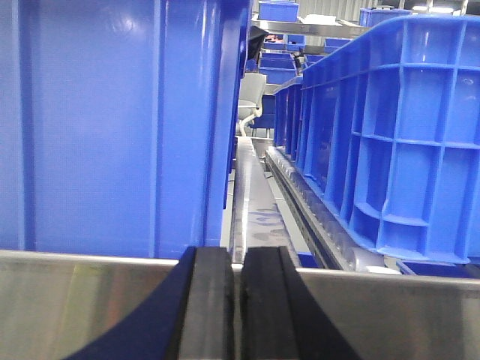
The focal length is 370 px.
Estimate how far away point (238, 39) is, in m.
0.212
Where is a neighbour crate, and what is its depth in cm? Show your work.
Pixel: (405, 127)
Endpoints: (388, 20), (388, 254)
Apparent size = 254 - 20 = 234 px
True size: about 16.1 cm
Depth = focal length * true size / apparent size = 370 * 16.1 / 234 = 25.5 cm
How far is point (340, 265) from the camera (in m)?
0.288
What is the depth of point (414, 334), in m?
0.201
